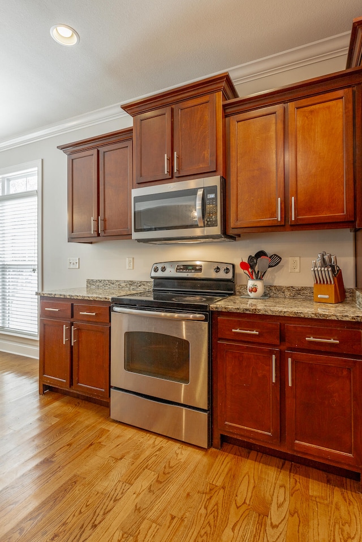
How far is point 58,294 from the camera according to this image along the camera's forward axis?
8.09ft

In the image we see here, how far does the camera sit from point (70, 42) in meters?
2.09

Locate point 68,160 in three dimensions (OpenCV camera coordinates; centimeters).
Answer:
(-112, -109, 284)

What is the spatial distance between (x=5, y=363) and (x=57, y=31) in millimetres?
3335

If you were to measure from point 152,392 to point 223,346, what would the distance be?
0.62 m

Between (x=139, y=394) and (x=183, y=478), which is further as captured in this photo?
(x=139, y=394)

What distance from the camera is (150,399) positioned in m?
2.00

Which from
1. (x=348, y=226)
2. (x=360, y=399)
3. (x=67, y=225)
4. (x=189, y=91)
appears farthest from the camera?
(x=67, y=225)

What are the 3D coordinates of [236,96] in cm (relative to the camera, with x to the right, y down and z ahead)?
(44, -140, 231)

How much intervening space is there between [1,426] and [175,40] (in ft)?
10.1

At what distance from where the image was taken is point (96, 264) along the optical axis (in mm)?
3129

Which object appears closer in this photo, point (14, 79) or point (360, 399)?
point (360, 399)

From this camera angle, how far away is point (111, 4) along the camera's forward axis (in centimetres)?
180

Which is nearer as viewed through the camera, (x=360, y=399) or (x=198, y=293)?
(x=360, y=399)

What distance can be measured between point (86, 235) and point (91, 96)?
1.36 m

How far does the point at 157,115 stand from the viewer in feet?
7.45

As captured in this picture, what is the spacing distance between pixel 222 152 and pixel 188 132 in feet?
1.05

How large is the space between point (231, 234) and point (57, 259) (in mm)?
2243

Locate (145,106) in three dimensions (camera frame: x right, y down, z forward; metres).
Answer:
(-0.29, -1.32, 2.30)

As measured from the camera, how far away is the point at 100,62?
7.57 ft

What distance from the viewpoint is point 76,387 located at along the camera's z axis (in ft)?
7.82

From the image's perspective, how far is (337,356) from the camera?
150cm

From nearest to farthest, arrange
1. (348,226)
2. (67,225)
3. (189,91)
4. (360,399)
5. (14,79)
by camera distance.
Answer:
(360,399)
(348,226)
(189,91)
(14,79)
(67,225)
